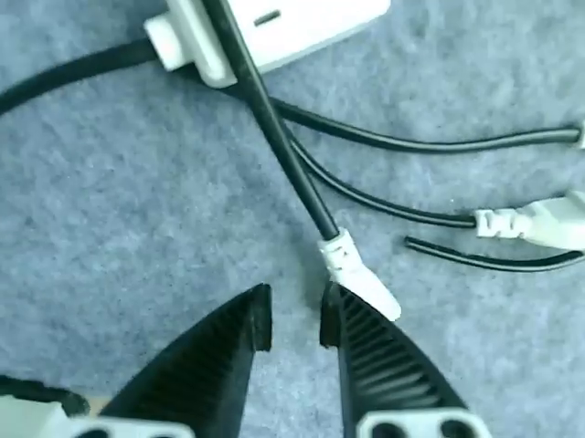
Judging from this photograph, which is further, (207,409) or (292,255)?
(292,255)

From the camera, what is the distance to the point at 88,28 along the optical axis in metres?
0.109

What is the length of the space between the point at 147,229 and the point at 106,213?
0.013 meters

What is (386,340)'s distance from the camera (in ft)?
0.328

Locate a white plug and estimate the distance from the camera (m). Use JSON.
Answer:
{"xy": [361, 275], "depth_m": 0.134}

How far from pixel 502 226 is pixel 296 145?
70 mm

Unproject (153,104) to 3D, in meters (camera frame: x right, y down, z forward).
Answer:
(-0.043, -0.033, 0.117)

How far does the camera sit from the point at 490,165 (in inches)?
5.29

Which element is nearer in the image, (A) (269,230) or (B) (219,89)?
(B) (219,89)

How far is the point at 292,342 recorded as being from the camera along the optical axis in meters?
0.149

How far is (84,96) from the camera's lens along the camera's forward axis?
11.5 cm

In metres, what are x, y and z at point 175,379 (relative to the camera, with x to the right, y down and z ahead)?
(-0.027, 0.034, 0.088)

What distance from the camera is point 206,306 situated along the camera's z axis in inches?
5.52

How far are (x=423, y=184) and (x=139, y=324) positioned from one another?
0.105m

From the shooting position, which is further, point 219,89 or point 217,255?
point 217,255

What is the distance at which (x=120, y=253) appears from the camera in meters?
0.131

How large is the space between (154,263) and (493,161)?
0.114 metres

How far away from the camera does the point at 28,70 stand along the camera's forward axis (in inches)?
4.37
